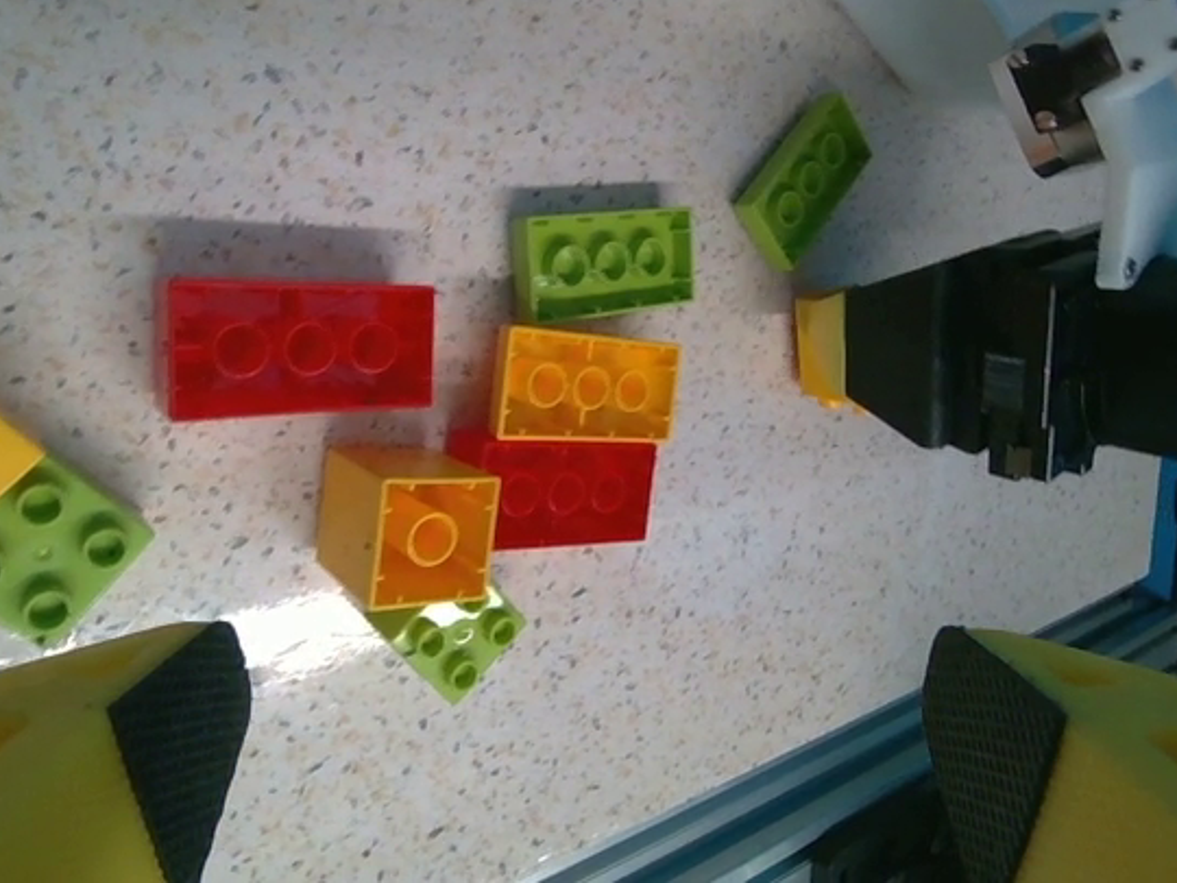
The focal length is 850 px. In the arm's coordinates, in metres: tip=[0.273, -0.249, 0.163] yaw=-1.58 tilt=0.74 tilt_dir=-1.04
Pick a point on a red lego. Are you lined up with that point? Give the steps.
Red lego: at (251, 347)
Spot straight below the gripper: (221, 440)
Offset right in the image ≈ 0.003 m
Offset up in the image ≈ 0.025 m
Image right, in the arm's axes = (cos(yaw), sin(yaw)) = (cos(-1.58), sin(-1.58)) = (-0.009, -1.000)
Image up, in the arm's axes = (-sin(yaw), cos(yaw)) = (1.000, -0.009)
Move = offset right · image right + offset up · image up = 0.003 · (-0.009, -1.000) + 0.025 · (1.000, -0.009) = (0.025, -0.003) m
New position = tip + move = (0.273, -0.249) + (0.025, -0.003) = (0.298, -0.252) m
Distance to move = √(0.025² + (-0.003)²) = 0.025 m
Lined up (within 0.02 m)? 0.025 ≥ 0.02, so no
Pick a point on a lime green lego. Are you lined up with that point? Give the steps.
Lime green lego: at (814, 168)
Spot straight below the gripper: (221, 440)
Offset right in the image ≈ 0.211 m
Offset up in the image ≈ 0.078 m
Image right, in the arm's axes = (cos(yaw), sin(yaw)) = (cos(-1.58), sin(-1.58)) = (-0.009, -1.000)
Image up, in the arm's axes = (-sin(yaw), cos(yaw)) = (1.000, -0.009)
Move = offset right · image right + offset up · image up = 0.211 · (-0.009, -1.000) + 0.078 · (1.000, -0.009) = (0.076, -0.212) m
New position = tip + move = (0.273, -0.249) + (0.076, -0.212) = (0.349, -0.461) m
Distance to move = √(0.076² + (-0.212)²) = 0.225 m
Lined up (within 0.02 m)? 0.225 ≥ 0.02, so no
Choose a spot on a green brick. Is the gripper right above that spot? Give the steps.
Green brick: at (53, 543)
Spot straight below the gripper: (221, 440)
Offset right in the image ≈ -0.040 m
Offset up in the image ≈ -0.013 m
Image right, in the arm's axes = (cos(yaw), sin(yaw)) = (cos(-1.58), sin(-1.58)) = (-0.009, -1.000)
Image up, in the arm's axes = (-sin(yaw), cos(yaw)) = (1.000, -0.009)
Move = offset right · image right + offset up · image up = -0.040 · (-0.009, -1.000) + (-0.013) · (1.000, -0.009) = (-0.013, 0.040) m
New position = tip + move = (0.273, -0.249) + (-0.013, 0.040) = (0.260, -0.209) m
Distance to move = √((-0.013)² + 0.040²) = 0.042 m
Lined up (within 0.02 m)? 0.042 ≥ 0.02, so no
